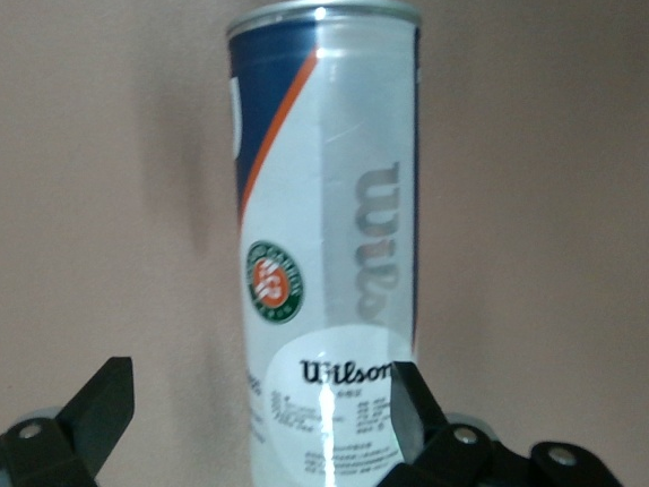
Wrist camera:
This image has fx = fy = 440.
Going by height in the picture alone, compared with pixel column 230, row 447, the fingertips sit higher.
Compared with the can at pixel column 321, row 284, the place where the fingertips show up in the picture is lower.
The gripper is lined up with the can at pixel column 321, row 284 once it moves 2.1cm to the right and 4.1cm up.
